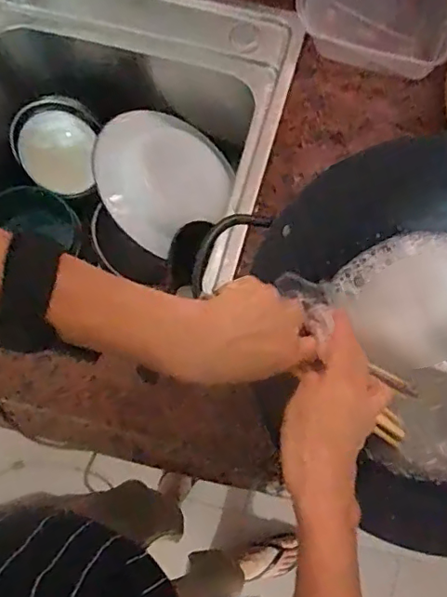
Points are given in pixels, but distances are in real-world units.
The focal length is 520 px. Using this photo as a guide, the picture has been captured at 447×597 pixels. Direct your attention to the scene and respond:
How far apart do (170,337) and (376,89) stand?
1.423 ft

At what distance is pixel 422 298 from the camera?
20.05 inches

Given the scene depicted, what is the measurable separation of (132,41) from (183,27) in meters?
0.063

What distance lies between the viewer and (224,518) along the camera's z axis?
3.814 feet

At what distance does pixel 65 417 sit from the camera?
0.536 m

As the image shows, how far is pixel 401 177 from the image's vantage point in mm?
488

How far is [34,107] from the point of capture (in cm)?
72.2

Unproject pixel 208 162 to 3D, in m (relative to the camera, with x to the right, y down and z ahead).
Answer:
(-0.011, -0.165, 0.697)

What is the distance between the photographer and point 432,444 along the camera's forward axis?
0.468 m

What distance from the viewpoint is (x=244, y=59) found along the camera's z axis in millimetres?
647

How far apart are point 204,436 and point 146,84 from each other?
18.70 inches

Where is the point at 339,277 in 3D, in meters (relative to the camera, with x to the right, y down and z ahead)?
(0.123, -0.018, 0.526)

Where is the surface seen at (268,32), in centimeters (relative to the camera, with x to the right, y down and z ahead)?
(6.0, -30.0, 64.6)

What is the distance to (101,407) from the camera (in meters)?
0.535

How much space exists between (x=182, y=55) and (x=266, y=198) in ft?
0.684

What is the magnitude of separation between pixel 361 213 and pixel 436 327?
137mm

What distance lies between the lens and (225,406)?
0.506 meters

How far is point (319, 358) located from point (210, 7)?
46.6 cm
